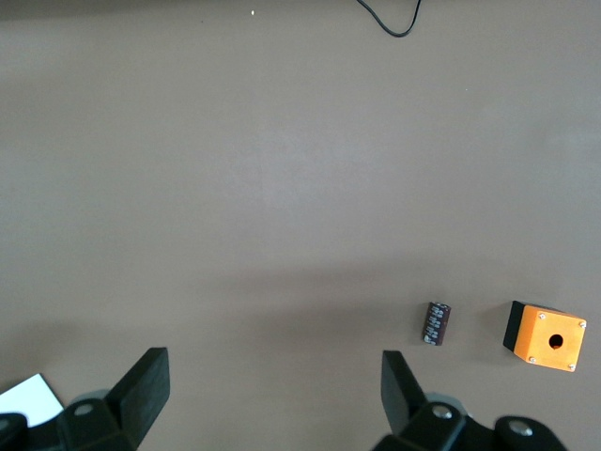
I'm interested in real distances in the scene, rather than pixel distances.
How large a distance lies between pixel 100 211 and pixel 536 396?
2.512 feet

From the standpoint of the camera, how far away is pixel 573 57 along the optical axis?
0.56 metres

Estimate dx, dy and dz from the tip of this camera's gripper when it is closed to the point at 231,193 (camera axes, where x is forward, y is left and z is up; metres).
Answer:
(0.410, 0.102, 0.113)

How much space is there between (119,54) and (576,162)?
28.97 inches

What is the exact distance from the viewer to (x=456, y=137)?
0.56 m

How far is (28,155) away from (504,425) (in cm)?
70.7

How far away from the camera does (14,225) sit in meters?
0.58

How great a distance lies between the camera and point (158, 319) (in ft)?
1.92

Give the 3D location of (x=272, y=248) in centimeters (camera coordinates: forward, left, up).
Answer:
(57.8, 4.8, -3.4)

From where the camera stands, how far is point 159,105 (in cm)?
56.9

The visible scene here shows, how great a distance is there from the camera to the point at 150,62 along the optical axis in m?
0.56

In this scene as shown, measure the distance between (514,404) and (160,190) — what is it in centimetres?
66.8

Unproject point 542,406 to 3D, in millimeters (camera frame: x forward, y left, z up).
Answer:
(585, -389, -292)

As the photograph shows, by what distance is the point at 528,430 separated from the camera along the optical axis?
9.4 centimetres

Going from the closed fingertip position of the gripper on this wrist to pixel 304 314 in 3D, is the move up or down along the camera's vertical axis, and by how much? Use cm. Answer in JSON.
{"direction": "down", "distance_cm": 8.0}

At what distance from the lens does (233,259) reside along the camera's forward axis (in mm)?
579

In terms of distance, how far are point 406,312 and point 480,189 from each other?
0.744 feet

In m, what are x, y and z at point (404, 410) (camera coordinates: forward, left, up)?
(0.116, -0.033, -0.059)

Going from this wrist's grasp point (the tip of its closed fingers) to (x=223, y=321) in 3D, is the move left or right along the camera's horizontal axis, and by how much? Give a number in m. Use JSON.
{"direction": "left", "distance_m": 0.116}

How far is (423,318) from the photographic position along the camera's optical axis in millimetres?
580

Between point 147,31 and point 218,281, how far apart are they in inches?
16.04

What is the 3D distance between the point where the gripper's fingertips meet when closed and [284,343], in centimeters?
44.0
